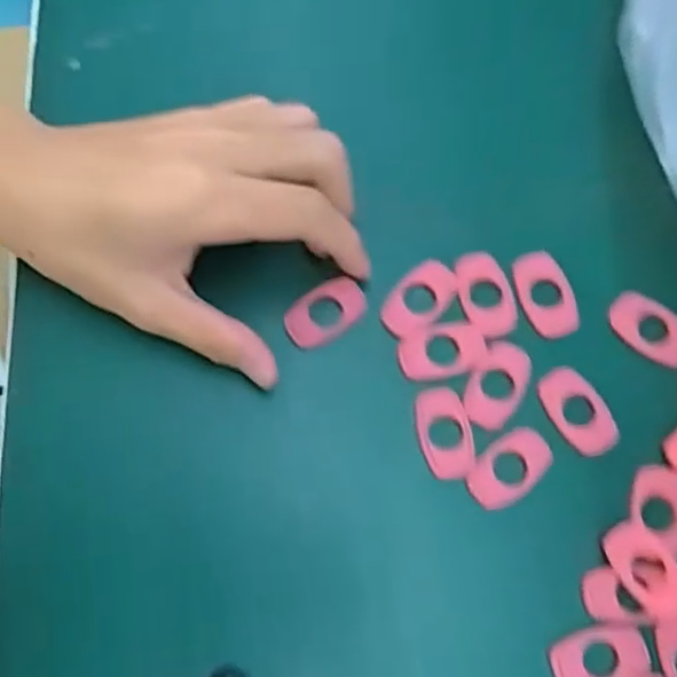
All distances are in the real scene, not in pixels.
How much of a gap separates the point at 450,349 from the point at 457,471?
0.150 feet

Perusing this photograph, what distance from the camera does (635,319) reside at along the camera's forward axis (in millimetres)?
282

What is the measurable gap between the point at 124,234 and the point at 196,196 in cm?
2.9

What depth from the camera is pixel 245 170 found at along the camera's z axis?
9.44 inches

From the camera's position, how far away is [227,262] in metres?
0.279

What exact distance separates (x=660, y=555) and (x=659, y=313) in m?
0.090

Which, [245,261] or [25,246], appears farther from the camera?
[245,261]

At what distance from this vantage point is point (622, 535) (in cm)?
25.4

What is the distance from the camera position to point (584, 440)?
26.6cm

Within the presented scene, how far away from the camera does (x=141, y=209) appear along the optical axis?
0.228m

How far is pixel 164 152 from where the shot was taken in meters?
0.235

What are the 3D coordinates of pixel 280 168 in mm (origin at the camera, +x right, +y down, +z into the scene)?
(-20, -57, 242)

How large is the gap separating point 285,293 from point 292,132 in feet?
0.214

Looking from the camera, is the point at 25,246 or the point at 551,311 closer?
the point at 25,246

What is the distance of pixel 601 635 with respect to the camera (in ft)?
0.809

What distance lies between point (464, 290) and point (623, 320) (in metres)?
0.062

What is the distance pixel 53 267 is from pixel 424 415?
143 mm

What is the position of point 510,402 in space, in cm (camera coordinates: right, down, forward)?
(6.3, 2.4, 26.8)

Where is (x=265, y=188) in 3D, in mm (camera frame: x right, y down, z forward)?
(-25, -50, 238)

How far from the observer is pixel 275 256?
28.1cm

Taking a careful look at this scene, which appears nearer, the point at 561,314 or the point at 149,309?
the point at 149,309
